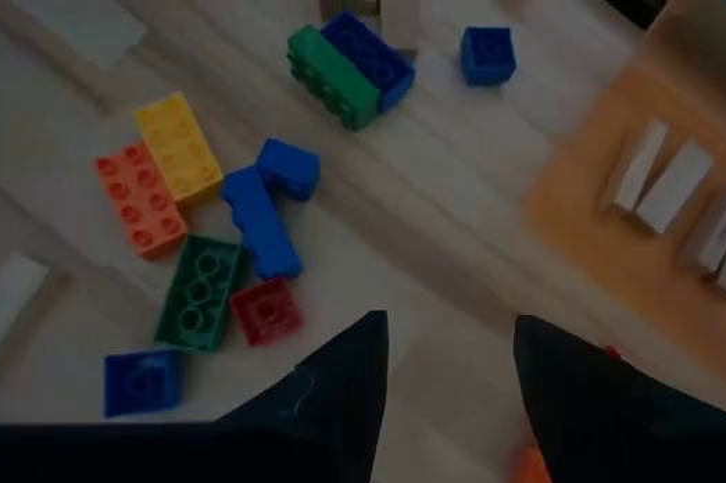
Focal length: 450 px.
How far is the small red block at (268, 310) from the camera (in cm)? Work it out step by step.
Actual size ≈ 3.2 cm
Edge pixels: (239, 322), (293, 300)
Size in pixels = sqrt((293 - 239)^2 + (322 - 300)^2) = 58 px
Depth = focal length * actual size / size in pixels = 450 * 3.2 / 58 = 24.8 cm
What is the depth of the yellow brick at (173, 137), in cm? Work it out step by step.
Actual size ≈ 6.7 cm
Edge pixels: (156, 101), (203, 197)
Size in pixels = sqrt((203 - 156)^2 + (197 - 101)^2) = 107 px
Depth = focal length * actual size / size in pixels = 450 * 6.7 / 107 = 28.2 cm
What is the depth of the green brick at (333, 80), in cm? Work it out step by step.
Actual size ≈ 7.0 cm
Edge pixels: (290, 37), (371, 118)
Size in pixels = sqrt((371 - 290)^2 + (118 - 37)^2) = 115 px
Depth = focal length * actual size / size in pixels = 450 * 7.0 / 115 = 27.4 cm
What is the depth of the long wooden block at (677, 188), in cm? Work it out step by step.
Actual size ≈ 2.5 cm
Edge pixels: (661, 176), (689, 197)
Size in pixels = sqrt((689 - 661)^2 + (197 - 176)^2) = 35 px
Depth = focal length * actual size / size in pixels = 450 * 2.5 / 35 = 32.1 cm
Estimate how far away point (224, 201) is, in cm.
28.3
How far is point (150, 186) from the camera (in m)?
0.26
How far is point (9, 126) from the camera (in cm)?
27.5
